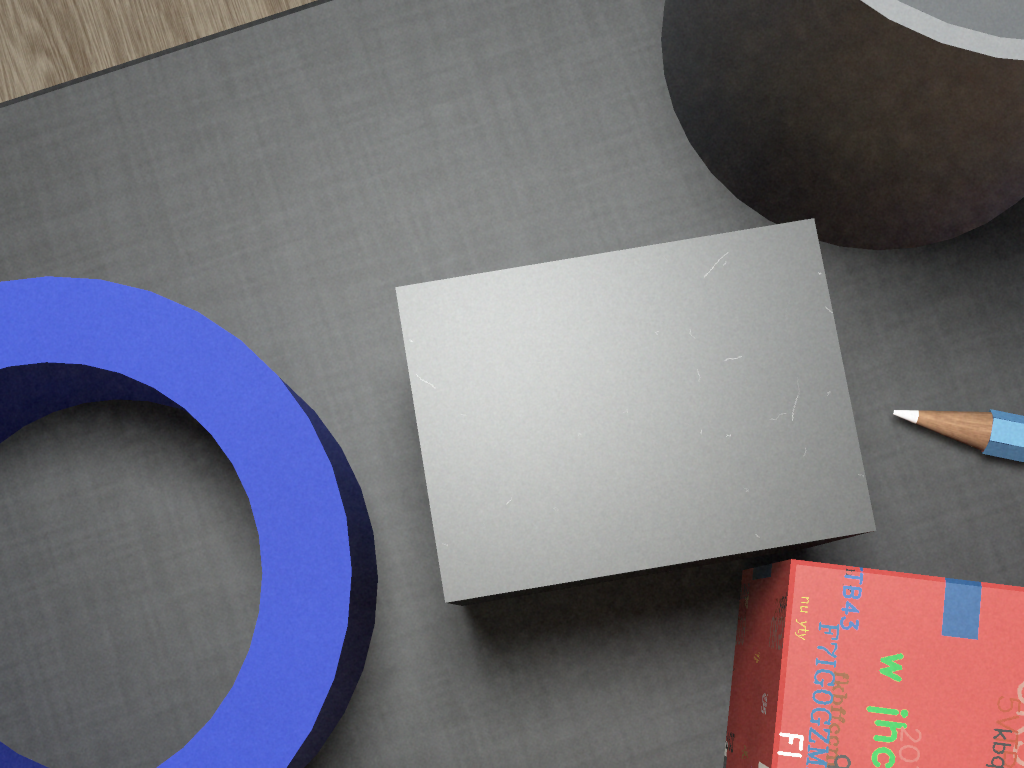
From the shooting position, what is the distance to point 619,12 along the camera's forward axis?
0.34 metres

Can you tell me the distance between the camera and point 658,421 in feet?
0.86

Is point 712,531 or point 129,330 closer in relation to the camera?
point 712,531

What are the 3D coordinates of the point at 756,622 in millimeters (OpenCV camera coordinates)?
(45, 44, 292)

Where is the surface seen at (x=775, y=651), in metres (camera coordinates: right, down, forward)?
(0.044, 0.045, 0.266)

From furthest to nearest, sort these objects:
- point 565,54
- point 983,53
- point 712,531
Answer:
point 565,54
point 712,531
point 983,53

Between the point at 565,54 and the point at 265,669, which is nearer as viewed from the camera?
the point at 265,669

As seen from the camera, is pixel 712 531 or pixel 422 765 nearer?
pixel 712 531

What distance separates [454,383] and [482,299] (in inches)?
0.58

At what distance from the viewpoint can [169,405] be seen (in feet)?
1.07

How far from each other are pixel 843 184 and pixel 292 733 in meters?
0.14

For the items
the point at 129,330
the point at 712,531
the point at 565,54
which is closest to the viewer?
the point at 712,531

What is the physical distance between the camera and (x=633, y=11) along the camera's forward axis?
1.112ft

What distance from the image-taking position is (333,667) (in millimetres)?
272

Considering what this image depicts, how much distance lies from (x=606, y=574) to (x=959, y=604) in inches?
2.27

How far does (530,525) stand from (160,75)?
5.59 inches

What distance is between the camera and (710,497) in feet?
0.85

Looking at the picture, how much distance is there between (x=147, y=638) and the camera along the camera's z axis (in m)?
0.32

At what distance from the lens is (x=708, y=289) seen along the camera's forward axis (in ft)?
0.87

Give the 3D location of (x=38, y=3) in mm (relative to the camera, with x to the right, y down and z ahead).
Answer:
(-378, -303, 1270)

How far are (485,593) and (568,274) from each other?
5.4 cm

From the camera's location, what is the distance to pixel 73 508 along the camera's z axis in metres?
0.33
